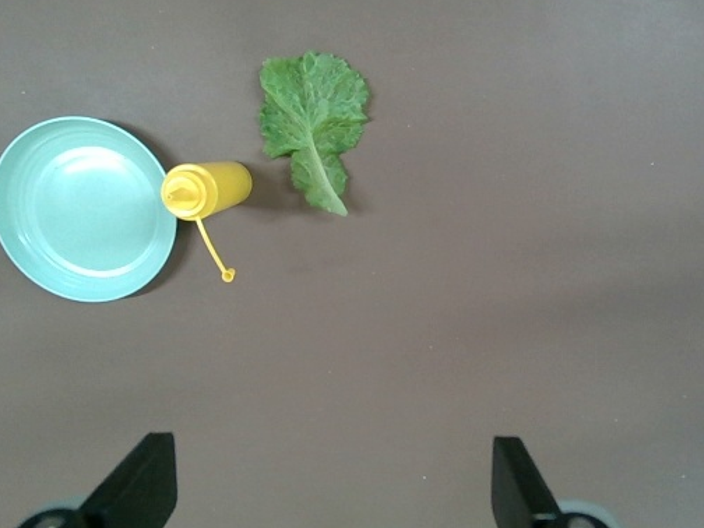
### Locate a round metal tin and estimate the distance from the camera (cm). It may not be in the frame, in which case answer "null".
null

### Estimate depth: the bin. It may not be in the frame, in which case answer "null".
null

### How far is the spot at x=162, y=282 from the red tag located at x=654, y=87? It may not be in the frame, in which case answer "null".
null

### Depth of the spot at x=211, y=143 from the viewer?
58 cm.

